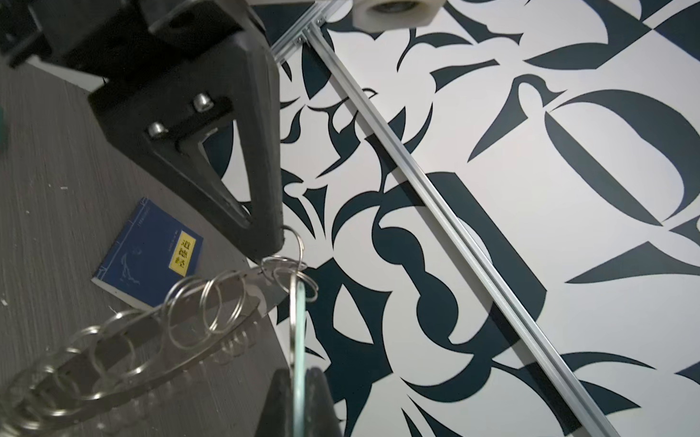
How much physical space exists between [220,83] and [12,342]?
369mm

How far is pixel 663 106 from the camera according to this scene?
54.6cm

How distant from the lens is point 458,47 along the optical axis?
2.165ft

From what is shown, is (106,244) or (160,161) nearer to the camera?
(160,161)

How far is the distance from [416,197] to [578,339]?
312 mm

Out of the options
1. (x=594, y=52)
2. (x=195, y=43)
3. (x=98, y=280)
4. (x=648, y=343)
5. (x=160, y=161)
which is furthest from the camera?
(x=594, y=52)

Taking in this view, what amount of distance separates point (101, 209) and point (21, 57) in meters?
0.457

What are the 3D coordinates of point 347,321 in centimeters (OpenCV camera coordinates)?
(-1.2, 19.4, 66.8)

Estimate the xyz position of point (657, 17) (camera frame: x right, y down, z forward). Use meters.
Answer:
(0.457, -0.289, 0.560)

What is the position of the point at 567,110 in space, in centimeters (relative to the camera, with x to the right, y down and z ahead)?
(34.8, -16.8, 58.6)

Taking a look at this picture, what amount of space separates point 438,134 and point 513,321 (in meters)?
0.327

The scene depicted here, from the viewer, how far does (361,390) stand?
640mm

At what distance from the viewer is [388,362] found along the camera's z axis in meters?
0.633

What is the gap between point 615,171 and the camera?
556mm

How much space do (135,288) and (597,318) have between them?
2.190 ft

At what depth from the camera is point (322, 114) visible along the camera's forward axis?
748 millimetres

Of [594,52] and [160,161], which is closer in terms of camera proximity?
[160,161]

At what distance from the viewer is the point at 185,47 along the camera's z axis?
0.095 m

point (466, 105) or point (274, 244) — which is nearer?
point (274, 244)

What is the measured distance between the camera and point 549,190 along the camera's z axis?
0.581 m

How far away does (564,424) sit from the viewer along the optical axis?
543mm

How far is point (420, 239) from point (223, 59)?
0.573 m

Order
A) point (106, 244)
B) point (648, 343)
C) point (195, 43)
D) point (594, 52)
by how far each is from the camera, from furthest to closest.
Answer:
point (594, 52) → point (648, 343) → point (106, 244) → point (195, 43)
